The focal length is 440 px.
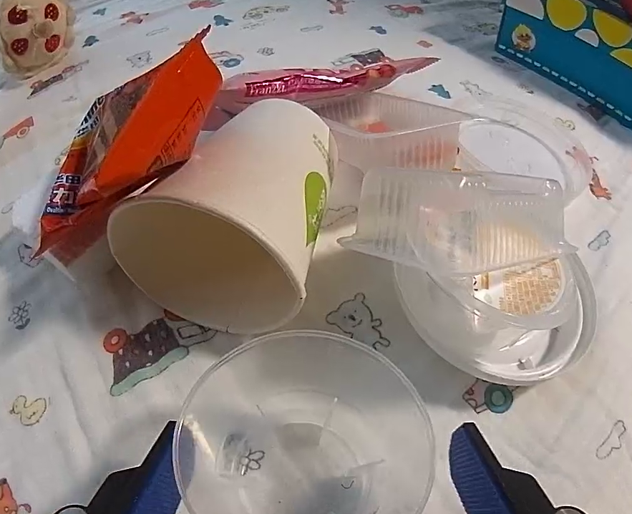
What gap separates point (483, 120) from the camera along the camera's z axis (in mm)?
273

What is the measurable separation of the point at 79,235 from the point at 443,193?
0.446ft

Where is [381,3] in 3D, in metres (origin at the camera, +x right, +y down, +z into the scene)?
(0.067, -0.269, 0.408)

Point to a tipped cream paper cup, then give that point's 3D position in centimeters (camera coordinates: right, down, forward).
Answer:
(219,233), at (-2.9, -0.8, 13.1)

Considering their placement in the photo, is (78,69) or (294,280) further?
(78,69)

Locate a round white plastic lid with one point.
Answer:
(497,326)

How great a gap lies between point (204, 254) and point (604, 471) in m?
0.17

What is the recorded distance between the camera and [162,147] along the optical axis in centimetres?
12.0

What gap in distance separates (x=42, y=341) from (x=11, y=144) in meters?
0.17

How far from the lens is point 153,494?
8.2cm

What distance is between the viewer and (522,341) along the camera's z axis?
0.17 m

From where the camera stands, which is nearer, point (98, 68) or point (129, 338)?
point (129, 338)

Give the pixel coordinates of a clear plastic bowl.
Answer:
(304, 454)

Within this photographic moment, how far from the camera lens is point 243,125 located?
166mm

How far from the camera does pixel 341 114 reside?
24.8 cm

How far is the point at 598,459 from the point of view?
0.14 m

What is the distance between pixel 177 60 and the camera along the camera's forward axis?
11.7 centimetres

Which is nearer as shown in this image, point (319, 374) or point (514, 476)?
point (514, 476)

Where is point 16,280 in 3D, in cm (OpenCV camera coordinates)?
(-14.7, 0.7, 18.1)

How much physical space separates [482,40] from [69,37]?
1.242 feet
